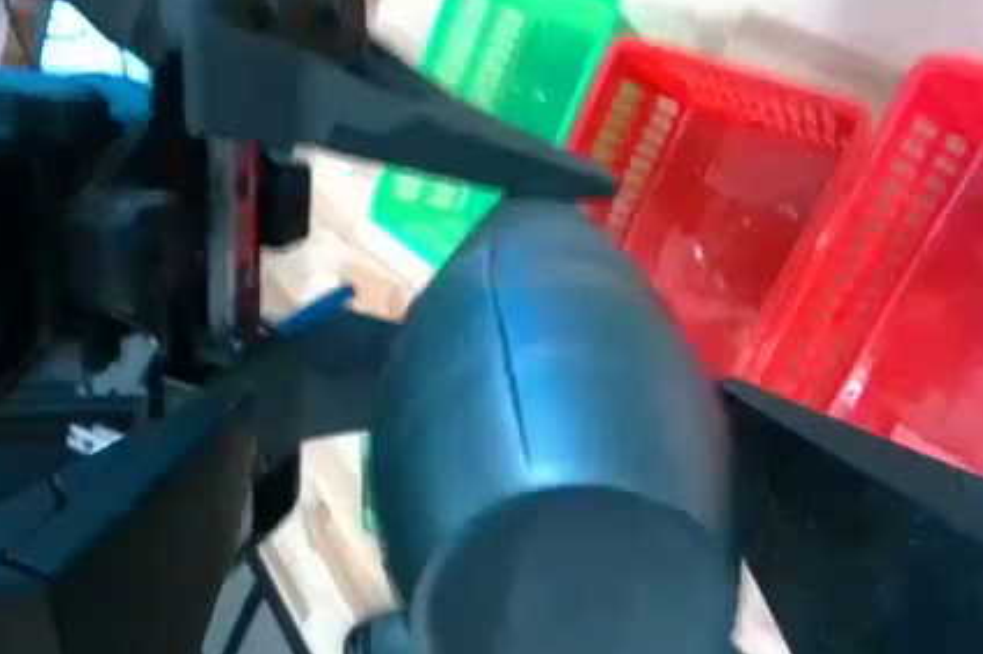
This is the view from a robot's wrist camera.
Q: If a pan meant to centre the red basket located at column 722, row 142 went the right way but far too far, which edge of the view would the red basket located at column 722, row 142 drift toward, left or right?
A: left
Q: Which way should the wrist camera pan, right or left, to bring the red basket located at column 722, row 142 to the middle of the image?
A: right
